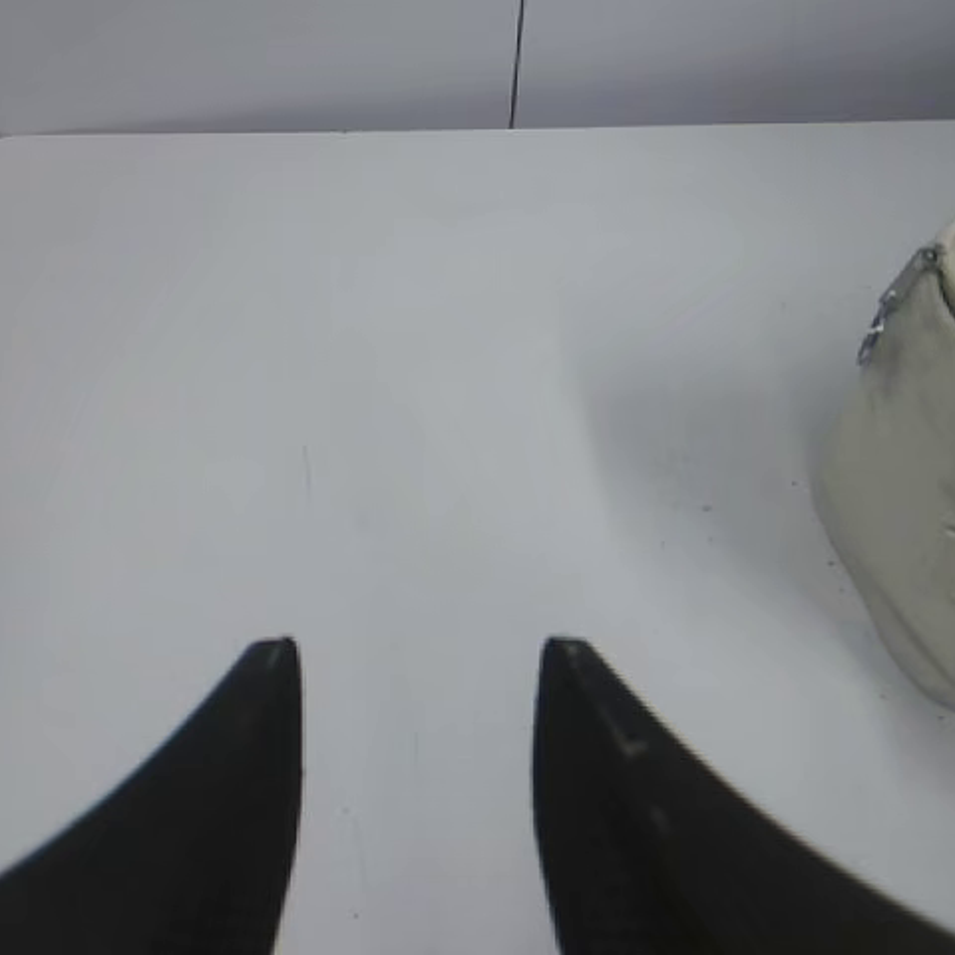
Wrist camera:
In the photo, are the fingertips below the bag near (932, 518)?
Yes.

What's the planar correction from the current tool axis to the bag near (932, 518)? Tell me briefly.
Shift 19.1 centimetres to the right and 7.8 centimetres down.

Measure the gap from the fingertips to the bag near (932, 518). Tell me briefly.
Distance is 30.7 centimetres.

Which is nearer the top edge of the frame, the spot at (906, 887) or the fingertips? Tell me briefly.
The fingertips are nearer the top of the frame than the spot at (906, 887).

